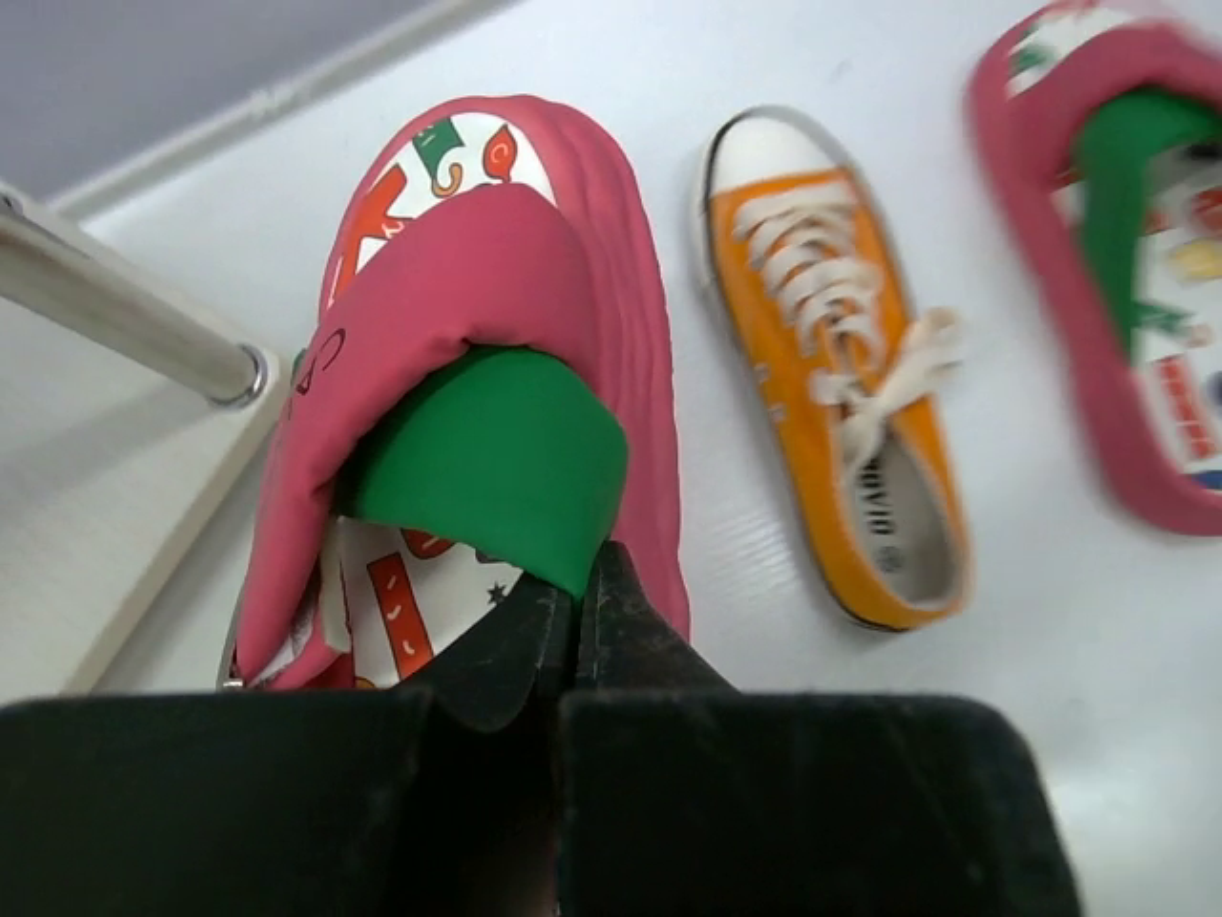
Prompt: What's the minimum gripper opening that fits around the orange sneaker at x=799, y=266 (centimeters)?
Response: 8.5 cm

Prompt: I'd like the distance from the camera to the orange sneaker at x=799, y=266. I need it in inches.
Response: 12.1 in

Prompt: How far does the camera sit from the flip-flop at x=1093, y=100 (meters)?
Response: 0.291 m

